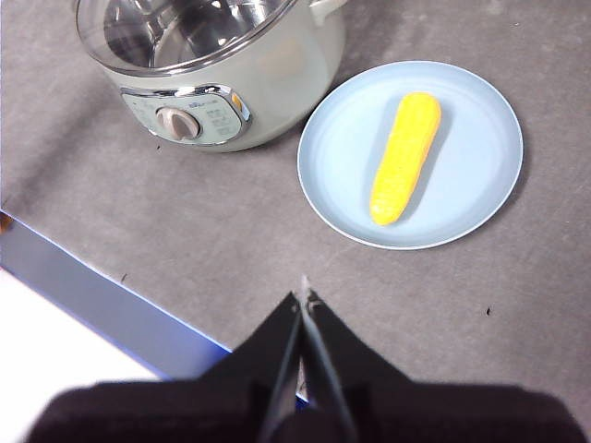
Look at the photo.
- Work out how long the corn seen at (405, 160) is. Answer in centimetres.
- 12.9 centimetres
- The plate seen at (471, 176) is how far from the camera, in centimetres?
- 37.8 centimetres
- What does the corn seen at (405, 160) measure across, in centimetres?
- 3.5 centimetres
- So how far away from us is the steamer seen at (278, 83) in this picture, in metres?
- 0.376 metres
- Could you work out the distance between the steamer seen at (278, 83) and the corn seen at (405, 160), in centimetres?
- 13.3 centimetres
